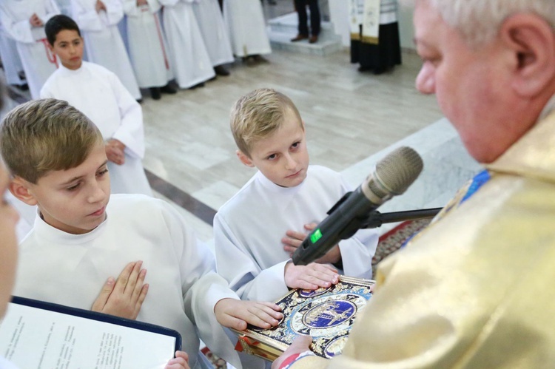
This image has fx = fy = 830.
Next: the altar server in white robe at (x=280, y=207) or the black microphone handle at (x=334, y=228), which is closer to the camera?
the black microphone handle
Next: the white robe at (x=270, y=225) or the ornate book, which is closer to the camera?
the ornate book
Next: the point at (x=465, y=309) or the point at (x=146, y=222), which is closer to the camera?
the point at (x=465, y=309)
